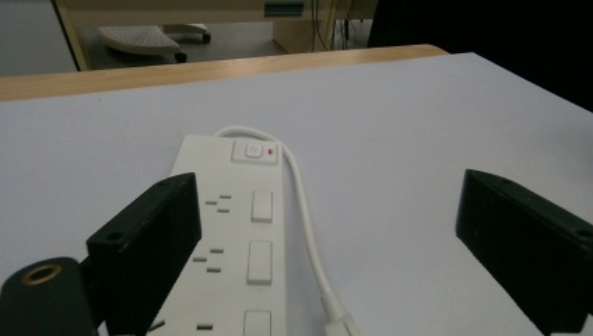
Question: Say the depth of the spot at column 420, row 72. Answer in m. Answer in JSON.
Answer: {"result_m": 0.509}

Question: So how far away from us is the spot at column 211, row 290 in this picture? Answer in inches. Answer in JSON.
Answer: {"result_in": 6.6}

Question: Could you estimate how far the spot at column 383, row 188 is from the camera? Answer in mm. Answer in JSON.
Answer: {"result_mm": 286}

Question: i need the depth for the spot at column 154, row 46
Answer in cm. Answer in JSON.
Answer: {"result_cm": 161.6}

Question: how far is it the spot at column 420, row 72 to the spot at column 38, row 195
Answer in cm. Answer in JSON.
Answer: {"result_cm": 52.3}

